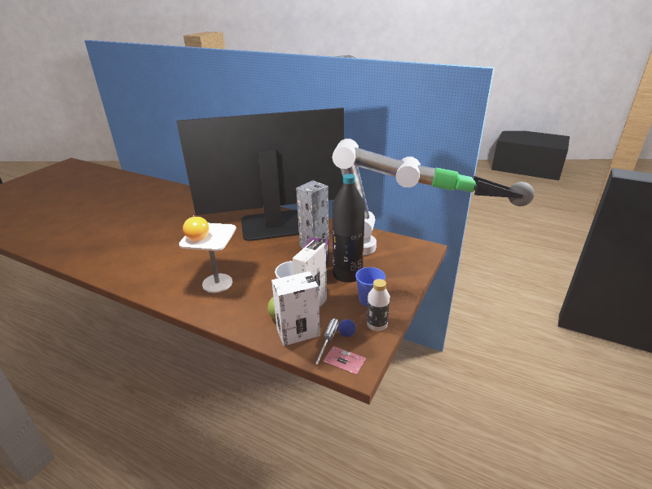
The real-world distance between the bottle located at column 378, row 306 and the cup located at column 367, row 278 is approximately 0.5 ft.
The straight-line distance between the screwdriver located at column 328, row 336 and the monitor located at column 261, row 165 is 2.0 ft.
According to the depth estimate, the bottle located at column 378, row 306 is 3.4 ft from the camera.
